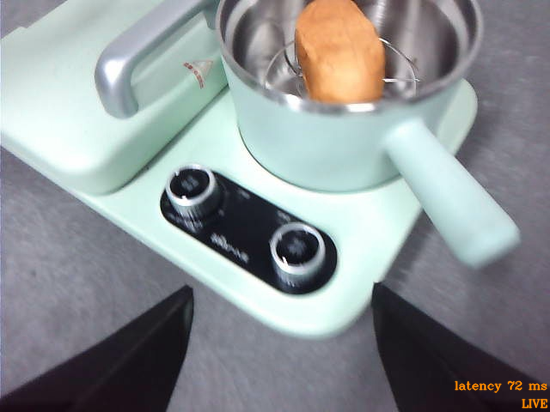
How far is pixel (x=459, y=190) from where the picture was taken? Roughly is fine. The camera is 20 centimeters from pixel (x=459, y=190).
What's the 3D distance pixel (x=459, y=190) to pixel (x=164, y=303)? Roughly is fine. 15 centimeters
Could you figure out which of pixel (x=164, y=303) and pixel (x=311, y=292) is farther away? It's pixel (x=311, y=292).
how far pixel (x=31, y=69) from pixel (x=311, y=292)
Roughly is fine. Around 28 centimeters, point to point.
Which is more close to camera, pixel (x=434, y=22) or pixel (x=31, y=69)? The closer one is pixel (x=434, y=22).
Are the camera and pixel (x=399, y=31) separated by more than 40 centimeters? no
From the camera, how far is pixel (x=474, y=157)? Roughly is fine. Close to 35 centimeters.
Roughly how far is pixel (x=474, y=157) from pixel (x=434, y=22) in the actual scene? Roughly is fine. Estimated: 15 centimeters.
